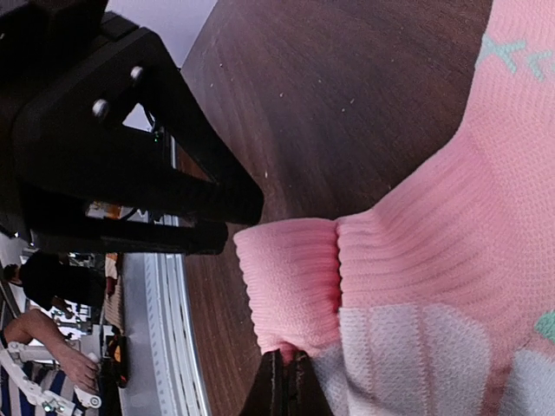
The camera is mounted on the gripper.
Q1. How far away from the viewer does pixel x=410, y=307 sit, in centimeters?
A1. 6.8 cm

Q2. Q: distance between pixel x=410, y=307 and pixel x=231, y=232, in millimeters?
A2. 132 mm

